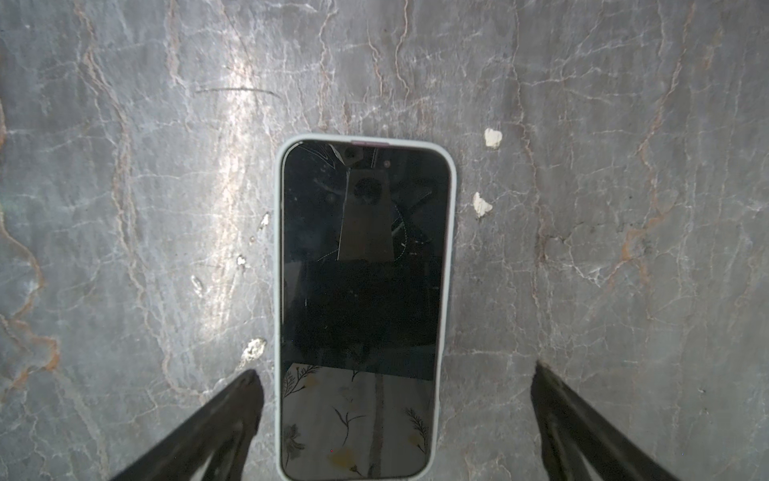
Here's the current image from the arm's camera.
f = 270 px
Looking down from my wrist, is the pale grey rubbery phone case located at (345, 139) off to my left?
Yep.

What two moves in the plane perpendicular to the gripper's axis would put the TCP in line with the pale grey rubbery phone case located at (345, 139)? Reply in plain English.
Aligning the claw with the pale grey rubbery phone case located at (345, 139) in the tool frame takes 1.8 cm to the left and 6.9 cm up.

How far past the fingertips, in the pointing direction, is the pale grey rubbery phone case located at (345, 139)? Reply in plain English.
The approach-axis offset between the TCP and the pale grey rubbery phone case located at (345, 139) is 5.1 cm.

